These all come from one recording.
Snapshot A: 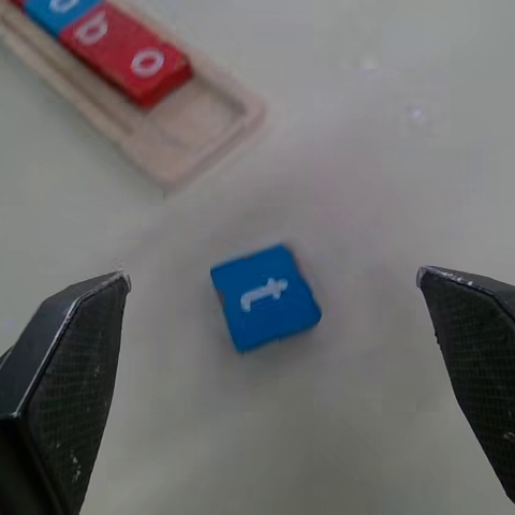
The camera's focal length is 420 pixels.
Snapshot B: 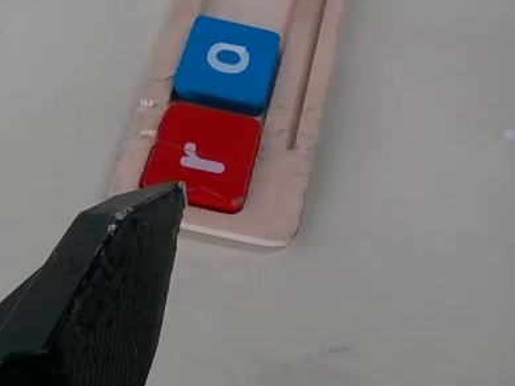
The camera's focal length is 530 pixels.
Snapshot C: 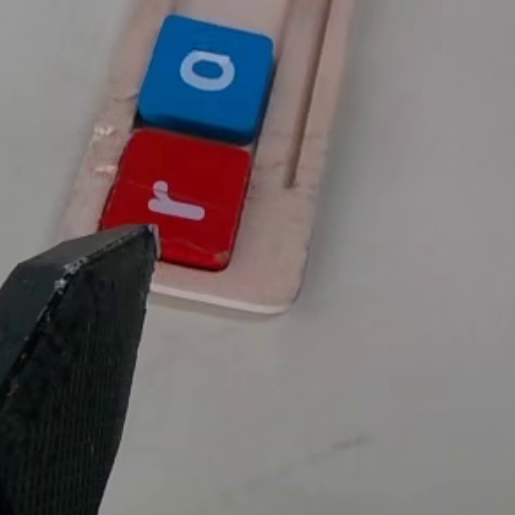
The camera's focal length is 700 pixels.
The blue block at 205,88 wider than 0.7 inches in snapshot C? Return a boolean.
true

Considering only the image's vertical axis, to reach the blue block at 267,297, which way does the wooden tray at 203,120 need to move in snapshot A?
down

